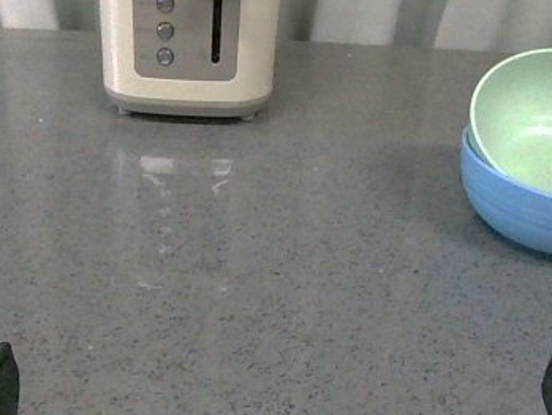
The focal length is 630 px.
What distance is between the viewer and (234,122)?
57.1 cm

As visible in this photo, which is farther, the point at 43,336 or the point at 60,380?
the point at 43,336

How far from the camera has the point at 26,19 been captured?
2.568ft

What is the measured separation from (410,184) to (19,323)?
12.00 inches

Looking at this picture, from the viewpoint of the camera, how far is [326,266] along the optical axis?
0.390 m

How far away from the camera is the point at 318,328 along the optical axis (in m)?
0.339

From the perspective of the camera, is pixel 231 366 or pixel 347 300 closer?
pixel 231 366

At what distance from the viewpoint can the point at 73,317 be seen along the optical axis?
327 millimetres

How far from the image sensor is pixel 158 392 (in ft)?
0.947

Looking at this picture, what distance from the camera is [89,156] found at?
1.615ft

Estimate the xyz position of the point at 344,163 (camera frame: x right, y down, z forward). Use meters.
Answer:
(0.054, -0.034, 0.516)

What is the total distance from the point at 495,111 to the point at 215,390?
285 millimetres

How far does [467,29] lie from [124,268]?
61.5 centimetres

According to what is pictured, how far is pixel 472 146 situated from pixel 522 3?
0.486 m

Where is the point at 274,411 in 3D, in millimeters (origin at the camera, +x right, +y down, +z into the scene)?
(-1, 93, 287)

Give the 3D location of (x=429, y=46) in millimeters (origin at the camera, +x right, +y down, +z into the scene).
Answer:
(194, -205, 837)

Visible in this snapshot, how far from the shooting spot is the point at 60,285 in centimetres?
34.8

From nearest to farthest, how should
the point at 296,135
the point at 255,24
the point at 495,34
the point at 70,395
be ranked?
the point at 70,395 → the point at 255,24 → the point at 296,135 → the point at 495,34

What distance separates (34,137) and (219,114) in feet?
0.519

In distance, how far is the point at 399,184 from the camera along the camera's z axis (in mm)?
493

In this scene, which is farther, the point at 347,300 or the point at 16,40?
the point at 16,40

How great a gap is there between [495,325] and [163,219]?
214mm

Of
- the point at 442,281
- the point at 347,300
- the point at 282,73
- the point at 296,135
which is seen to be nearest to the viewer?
the point at 347,300
